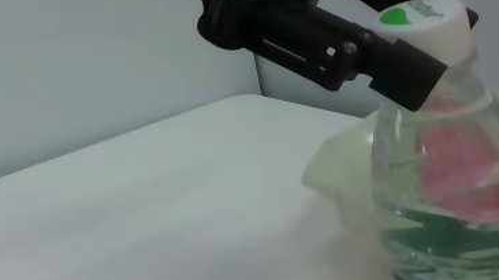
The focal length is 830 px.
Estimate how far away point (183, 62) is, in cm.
92.8
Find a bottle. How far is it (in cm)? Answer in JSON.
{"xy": [461, 208], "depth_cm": 30.3}
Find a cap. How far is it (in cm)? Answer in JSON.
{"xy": [431, 23], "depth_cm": 29.7}
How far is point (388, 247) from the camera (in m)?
0.333
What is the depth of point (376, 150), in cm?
33.5
